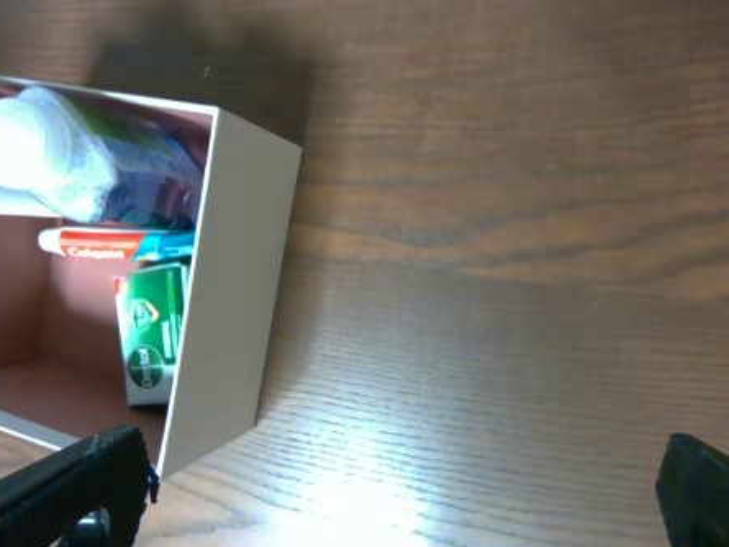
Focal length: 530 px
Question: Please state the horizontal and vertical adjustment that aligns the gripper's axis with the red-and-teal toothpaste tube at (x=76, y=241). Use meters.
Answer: left 0.220m, down 0.055m

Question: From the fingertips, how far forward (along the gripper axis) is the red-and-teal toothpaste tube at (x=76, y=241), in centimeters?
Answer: 26.4cm

